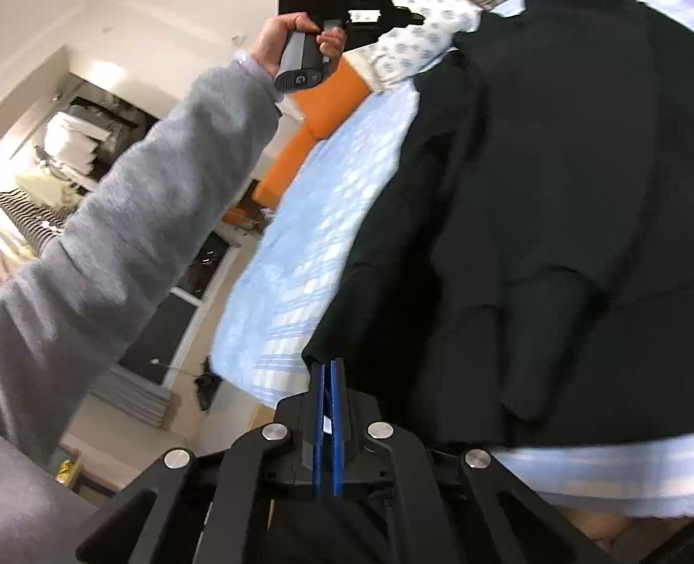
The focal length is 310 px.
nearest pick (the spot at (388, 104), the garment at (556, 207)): The garment at (556, 207)
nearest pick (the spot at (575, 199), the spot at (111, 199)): The spot at (575, 199)
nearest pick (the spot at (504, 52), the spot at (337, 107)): The spot at (504, 52)
